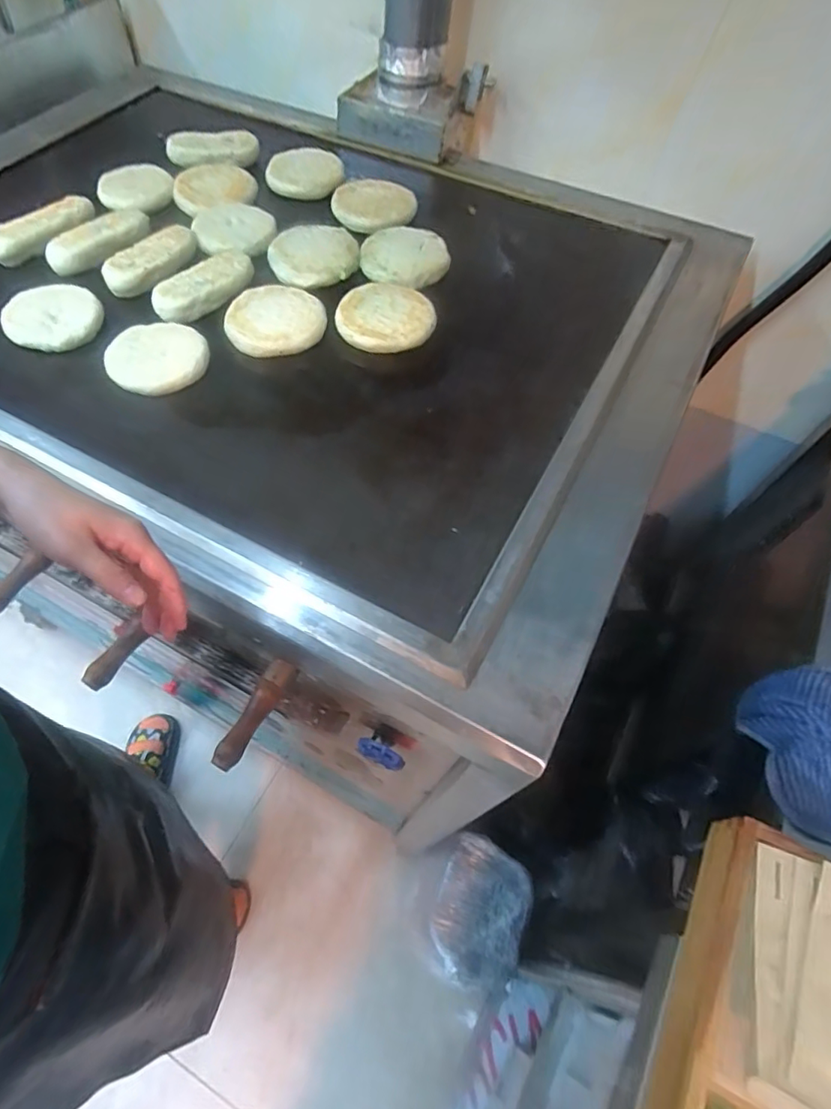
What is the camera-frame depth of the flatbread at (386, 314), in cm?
70.0
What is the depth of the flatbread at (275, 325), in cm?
69.2
